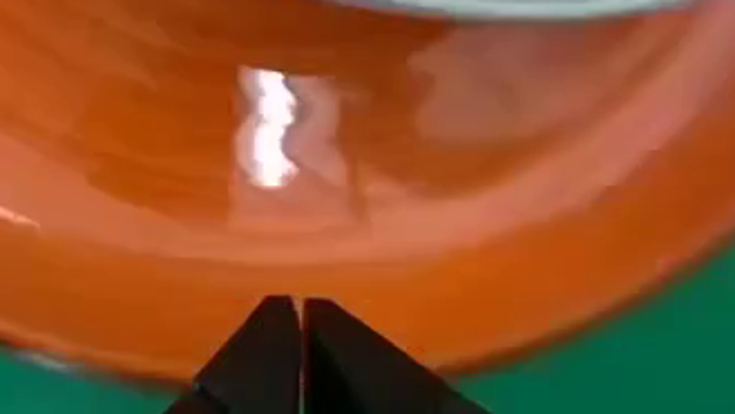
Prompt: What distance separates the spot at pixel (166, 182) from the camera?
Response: 14.1 cm

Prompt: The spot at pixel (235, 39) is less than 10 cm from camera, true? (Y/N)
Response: N

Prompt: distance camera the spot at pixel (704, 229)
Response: 15.8 cm

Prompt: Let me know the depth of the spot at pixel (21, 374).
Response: 14.2 cm

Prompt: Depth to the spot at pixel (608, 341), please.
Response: 18.5 cm

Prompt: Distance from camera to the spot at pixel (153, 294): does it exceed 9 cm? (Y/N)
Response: Y

